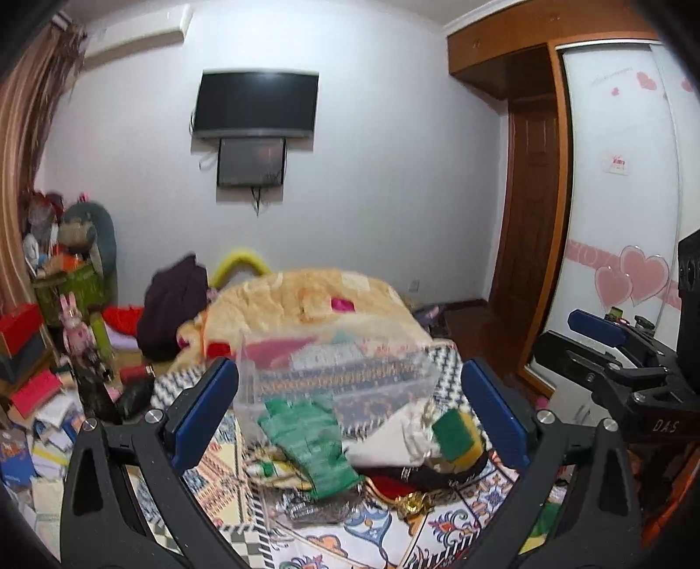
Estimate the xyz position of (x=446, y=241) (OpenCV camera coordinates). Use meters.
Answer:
(0.779, -0.328, 2.071)

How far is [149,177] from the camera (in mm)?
1200

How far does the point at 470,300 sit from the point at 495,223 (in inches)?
30.35

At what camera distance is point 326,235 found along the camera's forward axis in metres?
1.723

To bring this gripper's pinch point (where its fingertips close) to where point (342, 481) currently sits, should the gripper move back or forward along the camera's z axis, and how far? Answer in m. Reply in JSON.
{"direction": "forward", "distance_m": 0.065}

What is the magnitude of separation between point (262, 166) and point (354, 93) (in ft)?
2.588

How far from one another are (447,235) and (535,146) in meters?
1.139

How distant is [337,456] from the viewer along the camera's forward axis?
0.216 meters

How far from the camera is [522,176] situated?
1.833m

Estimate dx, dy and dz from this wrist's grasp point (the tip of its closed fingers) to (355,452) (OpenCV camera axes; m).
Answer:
(0.005, 0.140, 0.105)

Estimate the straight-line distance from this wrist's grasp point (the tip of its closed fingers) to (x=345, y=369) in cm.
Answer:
32.0

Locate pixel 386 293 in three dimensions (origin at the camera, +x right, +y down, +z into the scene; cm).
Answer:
(14.0, 4.2, 105.1)

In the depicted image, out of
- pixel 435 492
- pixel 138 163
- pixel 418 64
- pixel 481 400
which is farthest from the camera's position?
pixel 418 64

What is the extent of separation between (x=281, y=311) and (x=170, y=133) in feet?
4.415

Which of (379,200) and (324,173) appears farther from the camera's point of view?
(379,200)

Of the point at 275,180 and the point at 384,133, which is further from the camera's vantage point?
the point at 384,133

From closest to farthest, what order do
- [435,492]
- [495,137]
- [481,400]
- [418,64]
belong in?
[481,400] < [435,492] < [418,64] < [495,137]

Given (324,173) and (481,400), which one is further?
(324,173)

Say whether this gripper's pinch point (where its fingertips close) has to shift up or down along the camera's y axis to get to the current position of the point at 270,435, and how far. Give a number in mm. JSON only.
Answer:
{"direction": "down", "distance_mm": 108}

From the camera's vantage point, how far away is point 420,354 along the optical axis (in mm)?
363

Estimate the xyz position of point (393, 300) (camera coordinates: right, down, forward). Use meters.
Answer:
(0.166, 0.070, 1.028)

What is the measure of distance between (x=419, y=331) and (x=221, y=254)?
126.6cm

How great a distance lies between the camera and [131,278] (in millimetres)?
1327

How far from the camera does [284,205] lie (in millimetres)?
1571

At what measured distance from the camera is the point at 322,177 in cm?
159.1

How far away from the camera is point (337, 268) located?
1824mm

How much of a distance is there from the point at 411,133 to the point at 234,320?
1680 millimetres
